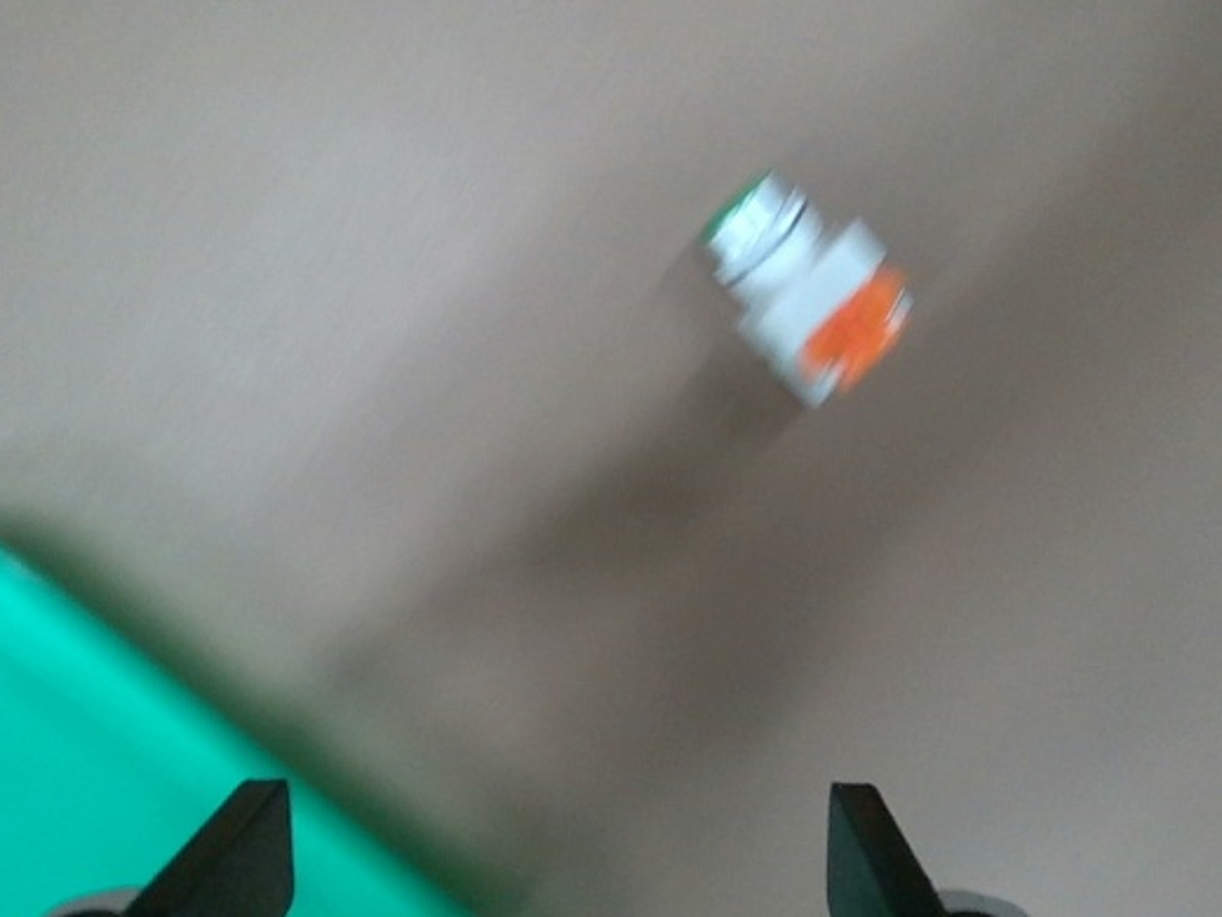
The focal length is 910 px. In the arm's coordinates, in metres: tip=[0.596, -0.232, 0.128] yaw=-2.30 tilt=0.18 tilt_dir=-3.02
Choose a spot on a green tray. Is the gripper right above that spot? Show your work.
Green tray: pixel (41, 767)
Where the gripper would land: (533, 569)
Gap right in the picture ~ -0.156 m
Gap up in the picture ~ -0.054 m
Picture right, in the arm's axes = (cos(yaw), sin(yaw)) = (cos(-2.30), sin(-2.30)) = (-0.666, -0.746)
Picture up, in the arm's axes = (-sin(yaw), cos(yaw)) = (0.746, -0.666)
Move = gap right * picture right + gap up * picture up = -0.156 * (-0.666, -0.746) + (-0.054) * (0.746, -0.666) = (0.064, 0.152) m
New position = tip + move = (0.596, -0.232) + (0.064, 0.152) = (0.660, -0.080) m
Distance to move = sqrt(0.064**2 + 0.152**2) = 0.165 m
Lined up (within 0.02 m)? 0.165 >= 0.02, so no
